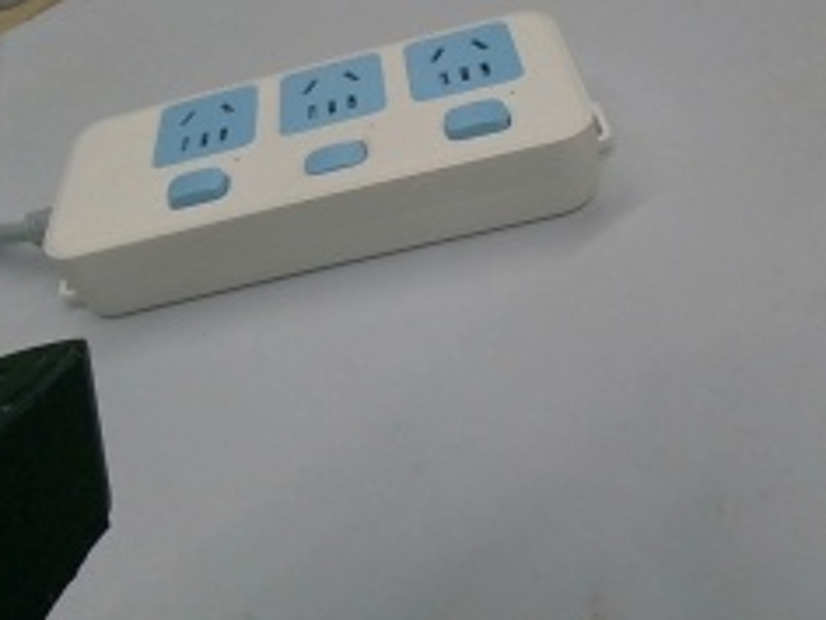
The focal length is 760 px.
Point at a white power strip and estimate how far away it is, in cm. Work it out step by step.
Pixel: (404, 145)
Endpoints: (49, 227), (591, 101)
Size in pixels = √((591 - 49)² + (227 - 101)²) = 556 px
True size ≈ 16.5 cm
Depth = focal length × true size / size in pixels = 760 × 16.5 / 556 = 22.6 cm
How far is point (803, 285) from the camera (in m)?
0.194
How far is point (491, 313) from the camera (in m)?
0.210
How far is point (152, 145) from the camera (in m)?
0.245
